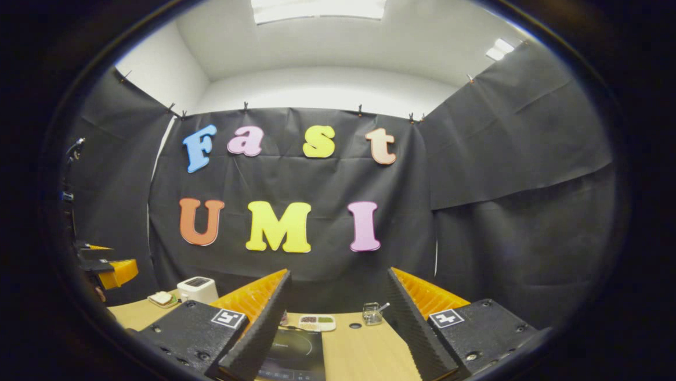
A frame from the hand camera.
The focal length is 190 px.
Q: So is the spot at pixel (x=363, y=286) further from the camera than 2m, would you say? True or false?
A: False
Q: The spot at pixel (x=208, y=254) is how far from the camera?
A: ~0.812m
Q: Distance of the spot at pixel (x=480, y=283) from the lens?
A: ~0.565m
